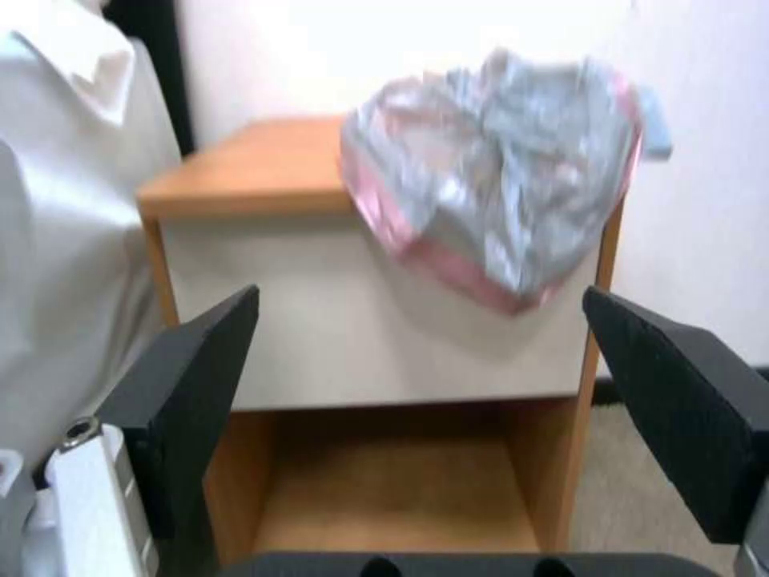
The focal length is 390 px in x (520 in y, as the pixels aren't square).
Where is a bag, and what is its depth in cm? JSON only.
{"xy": [497, 171], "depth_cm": 26.1}
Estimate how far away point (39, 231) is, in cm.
28.3
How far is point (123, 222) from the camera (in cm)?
37.4
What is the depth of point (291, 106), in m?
0.602
